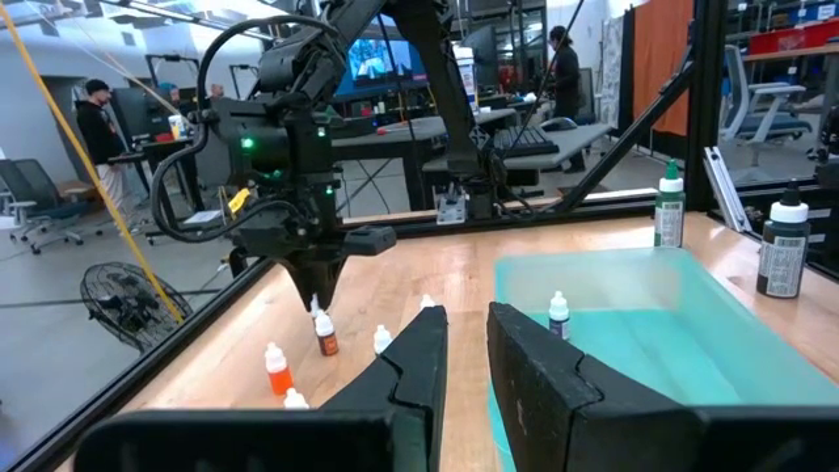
Before approaching the orange bottle located at (278,369), how far must I move horizontally and vertically to be lined up? In cm, please. Use signs: + is left and down.
(14.3, 18.6)

Please report the distance between the lens and the orange bottle located at (278,369). In cm, please.
38.5

